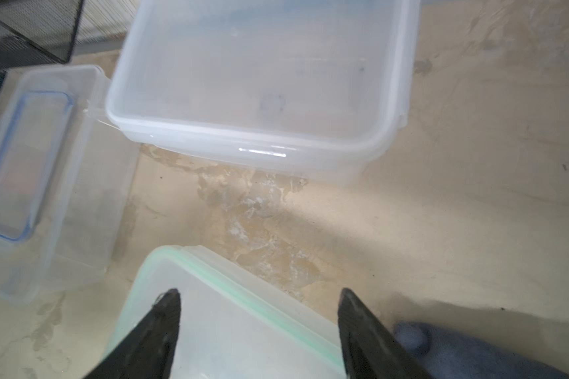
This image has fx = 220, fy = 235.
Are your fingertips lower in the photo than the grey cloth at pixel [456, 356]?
no
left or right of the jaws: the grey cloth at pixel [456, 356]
right
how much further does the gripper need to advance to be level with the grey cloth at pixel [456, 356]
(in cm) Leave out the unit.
2.8
